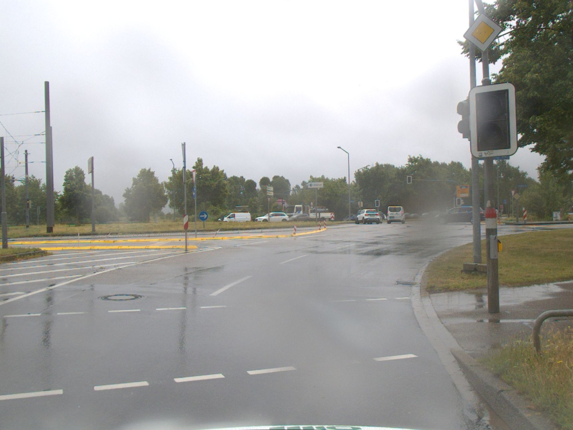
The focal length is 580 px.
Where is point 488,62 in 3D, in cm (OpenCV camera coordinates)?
(298, -215, 854)

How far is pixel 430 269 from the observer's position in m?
13.3

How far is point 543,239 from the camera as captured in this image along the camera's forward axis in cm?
2423

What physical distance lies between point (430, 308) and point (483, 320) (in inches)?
47.2

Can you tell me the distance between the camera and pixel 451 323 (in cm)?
790

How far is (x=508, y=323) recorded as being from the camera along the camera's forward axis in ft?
25.2

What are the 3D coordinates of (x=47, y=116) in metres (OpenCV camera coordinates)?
(-14.12, -5.56, 34.13)

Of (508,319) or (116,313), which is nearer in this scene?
(508,319)

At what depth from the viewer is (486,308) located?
882cm

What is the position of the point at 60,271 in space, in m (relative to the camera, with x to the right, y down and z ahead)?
(-5.53, 1.30, 14.12)

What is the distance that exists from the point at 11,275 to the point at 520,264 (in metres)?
12.3

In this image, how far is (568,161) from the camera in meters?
25.1

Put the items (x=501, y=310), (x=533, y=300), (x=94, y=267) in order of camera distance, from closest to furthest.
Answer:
1. (x=501, y=310)
2. (x=533, y=300)
3. (x=94, y=267)

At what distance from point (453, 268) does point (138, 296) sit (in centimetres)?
741

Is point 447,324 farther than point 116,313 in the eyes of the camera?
No

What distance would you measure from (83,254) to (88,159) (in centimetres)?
1471

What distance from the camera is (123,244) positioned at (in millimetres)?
24284

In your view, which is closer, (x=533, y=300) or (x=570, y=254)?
(x=533, y=300)

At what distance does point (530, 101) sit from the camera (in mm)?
16066

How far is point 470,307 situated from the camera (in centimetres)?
878

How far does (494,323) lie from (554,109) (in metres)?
11.1

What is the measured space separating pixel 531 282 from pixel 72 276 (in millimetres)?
9933

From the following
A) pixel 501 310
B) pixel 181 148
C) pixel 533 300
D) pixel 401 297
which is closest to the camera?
pixel 501 310
